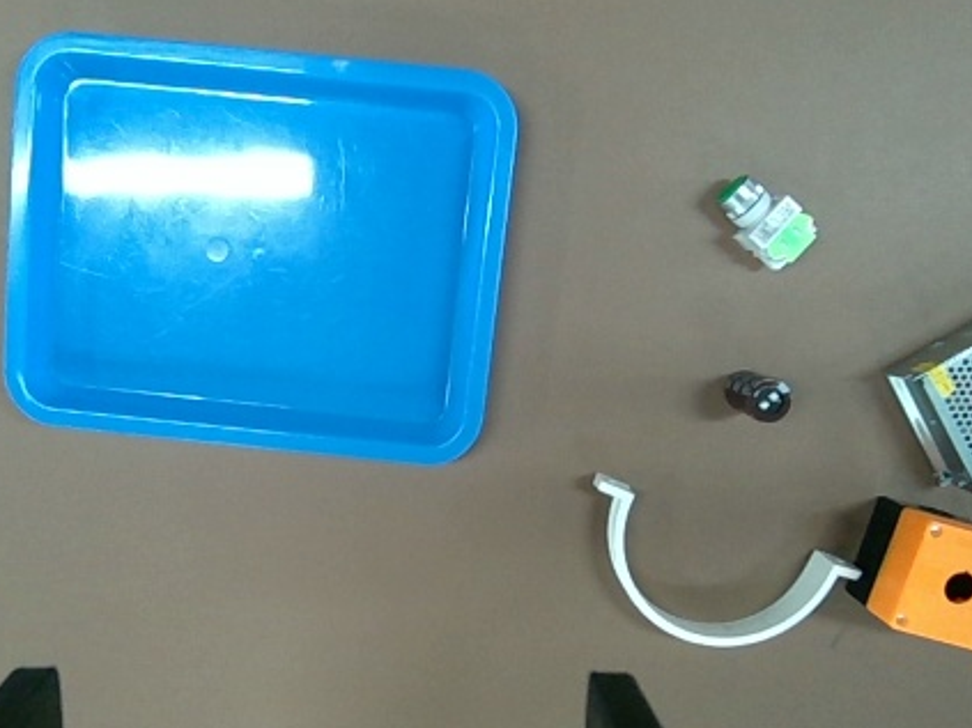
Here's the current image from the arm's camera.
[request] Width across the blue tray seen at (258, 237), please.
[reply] 33 cm
